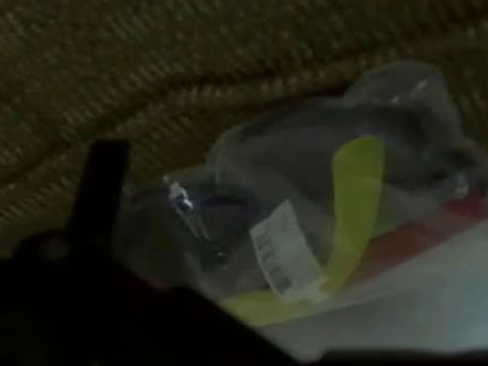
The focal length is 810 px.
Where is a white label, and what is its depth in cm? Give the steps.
Position in the image: (290, 267)
Endpoints: (268, 217), (305, 301)
Apparent span = √((305 − 268)² + (301 − 217)²) = 92 px
Actual span ≈ 2.5 cm
Depth = focal length × actual span / apparent span = 810 × 2.5 / 92 = 22.0 cm
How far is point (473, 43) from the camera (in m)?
0.179
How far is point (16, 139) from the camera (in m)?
0.224
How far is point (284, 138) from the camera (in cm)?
20.0
